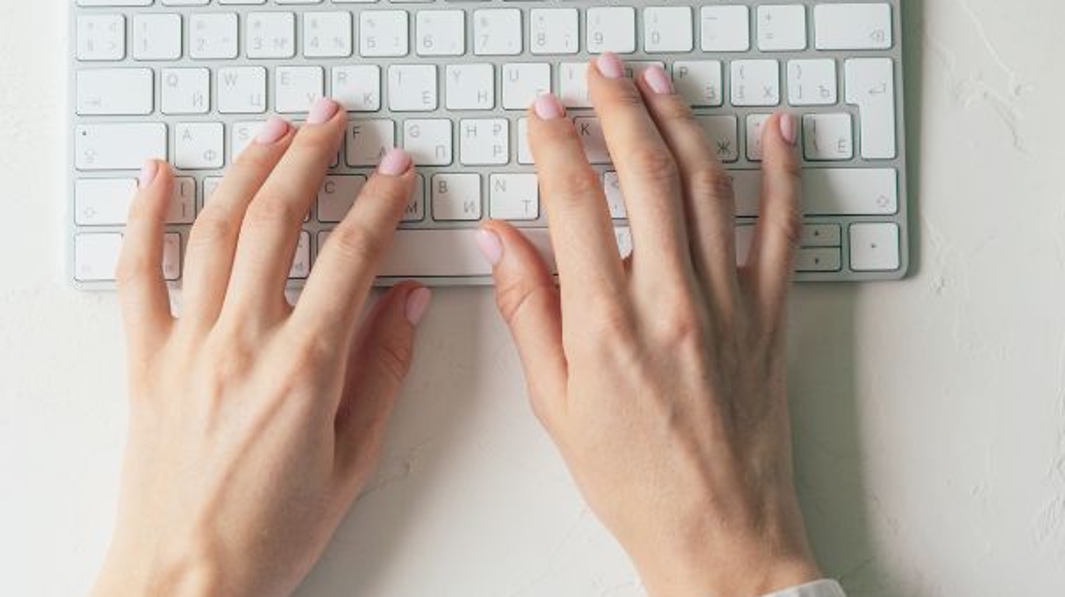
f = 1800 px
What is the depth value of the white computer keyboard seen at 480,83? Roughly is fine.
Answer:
61 cm
